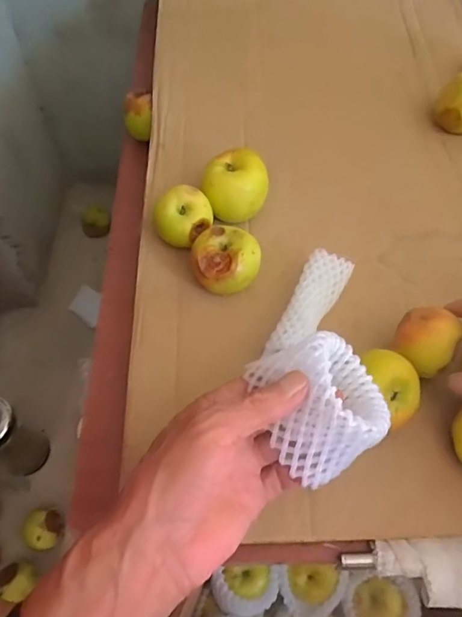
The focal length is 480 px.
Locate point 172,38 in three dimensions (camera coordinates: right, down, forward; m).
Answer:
(-0.072, -0.333, 0.591)

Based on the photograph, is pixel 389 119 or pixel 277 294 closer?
pixel 277 294

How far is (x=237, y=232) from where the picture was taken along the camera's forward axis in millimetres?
410

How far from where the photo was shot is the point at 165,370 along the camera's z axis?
1.278 ft

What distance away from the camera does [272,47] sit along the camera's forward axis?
61.5 cm

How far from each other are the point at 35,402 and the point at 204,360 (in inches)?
23.34

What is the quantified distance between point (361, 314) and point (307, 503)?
0.581ft

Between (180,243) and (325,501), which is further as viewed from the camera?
(180,243)

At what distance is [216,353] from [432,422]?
17.9cm

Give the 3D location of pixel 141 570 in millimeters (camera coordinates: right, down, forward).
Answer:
(-43, 126, 232)

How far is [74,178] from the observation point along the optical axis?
39.53 inches

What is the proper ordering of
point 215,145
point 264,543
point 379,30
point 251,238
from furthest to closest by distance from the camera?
point 379,30 → point 215,145 → point 251,238 → point 264,543

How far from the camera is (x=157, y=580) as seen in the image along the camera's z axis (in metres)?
0.236

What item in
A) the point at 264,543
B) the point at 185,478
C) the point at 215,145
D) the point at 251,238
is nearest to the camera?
the point at 185,478

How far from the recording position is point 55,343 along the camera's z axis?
0.912 meters

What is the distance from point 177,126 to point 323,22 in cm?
30.7

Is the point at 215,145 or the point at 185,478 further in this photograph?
the point at 215,145

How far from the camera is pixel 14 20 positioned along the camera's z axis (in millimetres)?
783

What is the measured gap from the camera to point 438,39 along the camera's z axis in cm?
65.8

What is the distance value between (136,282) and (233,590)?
34.3 cm

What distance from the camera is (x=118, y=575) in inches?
8.97

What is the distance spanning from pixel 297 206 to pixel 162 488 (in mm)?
343

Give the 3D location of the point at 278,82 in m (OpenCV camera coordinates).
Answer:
(0.058, -0.274, 0.584)
